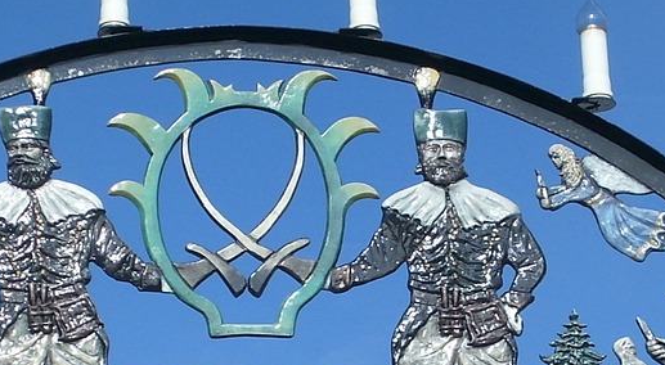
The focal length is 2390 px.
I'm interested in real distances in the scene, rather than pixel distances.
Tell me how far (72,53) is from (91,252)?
1.07 meters

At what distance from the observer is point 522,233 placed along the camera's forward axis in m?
12.0

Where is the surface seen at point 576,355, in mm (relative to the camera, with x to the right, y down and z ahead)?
(1196, 847, 11708)

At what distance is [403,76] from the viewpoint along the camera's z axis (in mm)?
12359

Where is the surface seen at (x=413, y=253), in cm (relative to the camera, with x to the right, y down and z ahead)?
(41, 36, 1197)

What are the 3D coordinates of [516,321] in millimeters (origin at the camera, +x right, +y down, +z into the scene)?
(909, 690, 11816)

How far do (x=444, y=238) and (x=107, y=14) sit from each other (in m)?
2.10

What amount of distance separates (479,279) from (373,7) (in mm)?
1627

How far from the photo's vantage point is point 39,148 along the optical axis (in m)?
12.1

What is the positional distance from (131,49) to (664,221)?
2.87m

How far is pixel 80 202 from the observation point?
39.3ft

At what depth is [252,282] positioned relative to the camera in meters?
12.0

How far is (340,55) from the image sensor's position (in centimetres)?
1242

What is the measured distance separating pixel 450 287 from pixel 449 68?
120 centimetres

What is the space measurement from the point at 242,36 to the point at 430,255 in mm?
1522

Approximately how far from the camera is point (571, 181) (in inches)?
486

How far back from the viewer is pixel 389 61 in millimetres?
12367

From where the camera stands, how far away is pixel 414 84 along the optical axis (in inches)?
486
